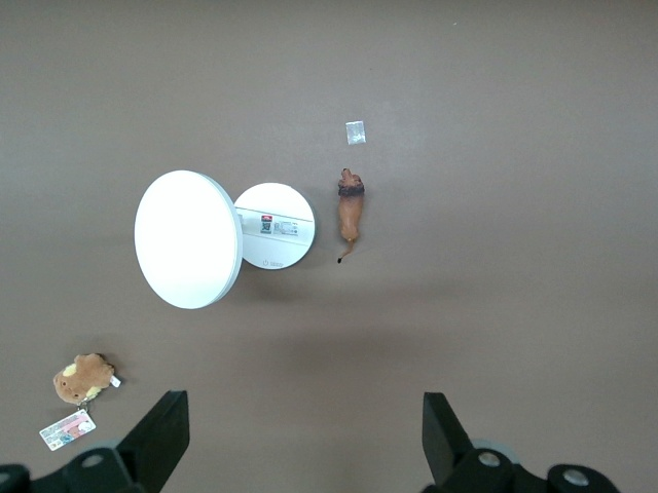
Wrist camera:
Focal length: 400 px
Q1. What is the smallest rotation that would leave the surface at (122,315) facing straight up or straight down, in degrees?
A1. About 0 deg.

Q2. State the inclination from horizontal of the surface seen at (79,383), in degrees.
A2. About 18 deg.

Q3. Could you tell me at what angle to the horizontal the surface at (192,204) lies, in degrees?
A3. About 22 deg.

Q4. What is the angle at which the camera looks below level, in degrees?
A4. About 83 deg.

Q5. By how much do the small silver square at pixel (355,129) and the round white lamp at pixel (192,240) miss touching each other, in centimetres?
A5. About 9.9 centimetres.

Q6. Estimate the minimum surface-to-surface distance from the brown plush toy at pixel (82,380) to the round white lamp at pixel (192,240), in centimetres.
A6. About 25.1 centimetres.

